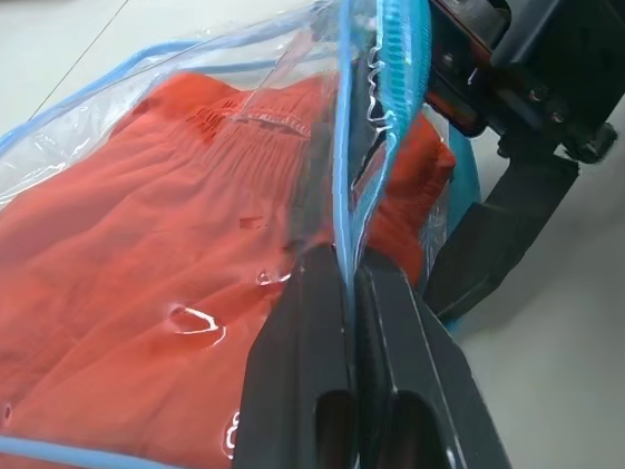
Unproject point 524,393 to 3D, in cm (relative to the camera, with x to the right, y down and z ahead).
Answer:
(6.4, 4.8, 13.1)

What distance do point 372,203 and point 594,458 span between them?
0.314 ft

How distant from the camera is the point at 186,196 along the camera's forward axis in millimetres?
151

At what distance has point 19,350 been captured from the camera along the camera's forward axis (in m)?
0.131

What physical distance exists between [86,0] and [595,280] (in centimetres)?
50.5

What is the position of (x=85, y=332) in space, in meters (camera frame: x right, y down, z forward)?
(-0.068, 0.029, 0.129)

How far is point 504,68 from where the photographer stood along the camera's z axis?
121 mm

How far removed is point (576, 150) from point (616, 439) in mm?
85

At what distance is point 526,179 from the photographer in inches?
5.68

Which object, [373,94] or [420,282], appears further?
[420,282]

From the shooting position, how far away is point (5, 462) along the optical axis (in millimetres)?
117

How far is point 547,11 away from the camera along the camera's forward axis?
0.115 metres

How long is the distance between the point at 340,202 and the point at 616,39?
0.315 feet

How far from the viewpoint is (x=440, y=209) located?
168 millimetres

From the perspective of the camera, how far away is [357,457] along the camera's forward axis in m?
0.067

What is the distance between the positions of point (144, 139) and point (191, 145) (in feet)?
0.074

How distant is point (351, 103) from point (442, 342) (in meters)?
0.068

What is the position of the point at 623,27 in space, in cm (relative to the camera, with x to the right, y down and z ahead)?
(8.6, -5.8, 12.0)

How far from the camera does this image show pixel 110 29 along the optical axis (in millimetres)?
381
